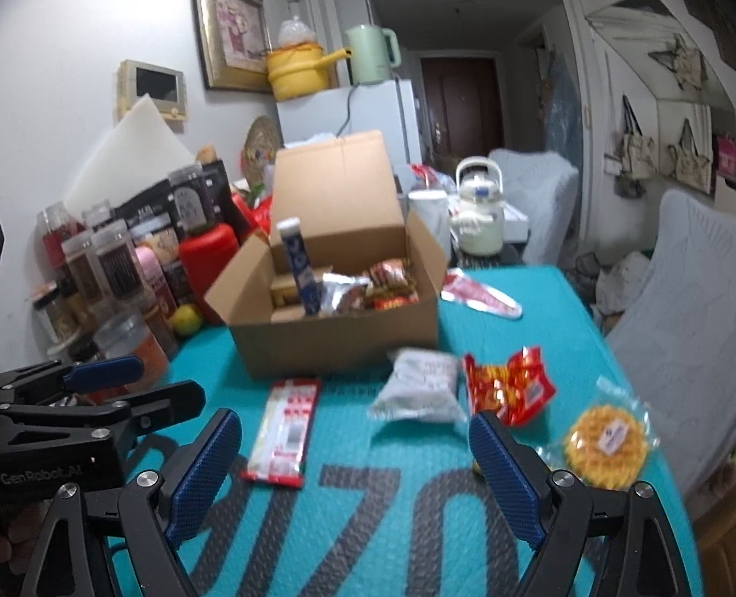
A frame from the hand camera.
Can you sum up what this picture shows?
A gripper is held over a teal-covered table with packaged snacks, an open carton and many jars in a cluttered home.
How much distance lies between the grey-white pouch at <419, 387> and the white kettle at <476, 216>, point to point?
Looks like 40.5 centimeters.
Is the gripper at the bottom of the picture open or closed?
It is open.
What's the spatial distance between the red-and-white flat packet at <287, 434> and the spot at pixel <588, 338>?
Approximately 37.5 centimeters.
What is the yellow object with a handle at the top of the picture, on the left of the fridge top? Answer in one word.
Pot
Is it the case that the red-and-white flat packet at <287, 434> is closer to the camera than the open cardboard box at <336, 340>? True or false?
True
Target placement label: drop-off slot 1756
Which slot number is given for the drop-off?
The drop-off slot is number 1756.
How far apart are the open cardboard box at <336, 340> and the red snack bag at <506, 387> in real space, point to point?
My estimate is 18.2 centimeters.
